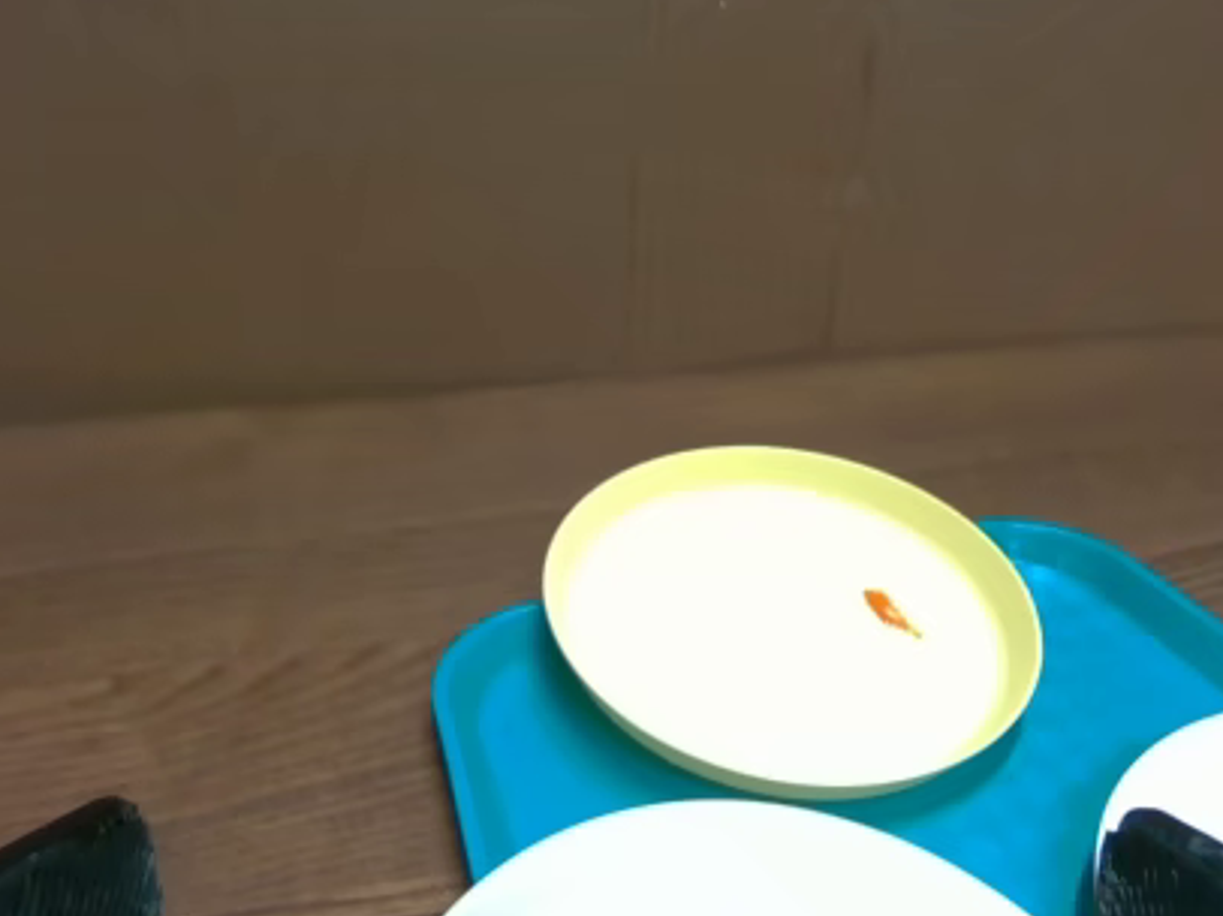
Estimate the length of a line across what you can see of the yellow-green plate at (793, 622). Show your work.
Physical span ≈ 18.2 cm
Edges: (542, 582), (1039, 664)
Span in pixels = √((1039 − 542)² + (664 − 582)²) = 504 px
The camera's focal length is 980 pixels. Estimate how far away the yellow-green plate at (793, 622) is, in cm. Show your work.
Depth = focal length × physical span / span in pixels = 980 × 18.2 / 504 = 35.4 cm
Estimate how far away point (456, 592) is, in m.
0.43
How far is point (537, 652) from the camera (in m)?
0.38
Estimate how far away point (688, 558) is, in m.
0.41
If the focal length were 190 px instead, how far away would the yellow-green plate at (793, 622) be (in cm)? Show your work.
Depth = focal length × physical span / span in pixels = 190 × 18.2 / 504 = 6.9 cm
